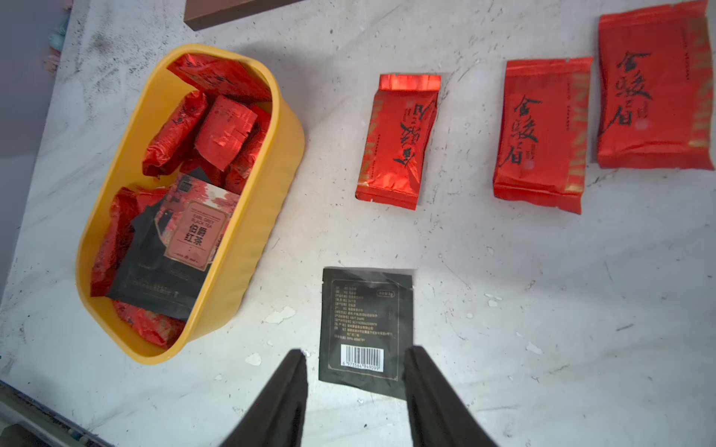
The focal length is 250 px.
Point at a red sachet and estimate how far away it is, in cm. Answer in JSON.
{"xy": [404, 114], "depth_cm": 20.9}
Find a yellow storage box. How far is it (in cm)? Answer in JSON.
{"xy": [252, 221], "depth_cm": 20.6}
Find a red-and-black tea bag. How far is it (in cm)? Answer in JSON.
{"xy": [543, 137], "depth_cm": 17.6}
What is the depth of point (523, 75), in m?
0.19
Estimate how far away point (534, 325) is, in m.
0.17
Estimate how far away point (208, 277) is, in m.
0.19
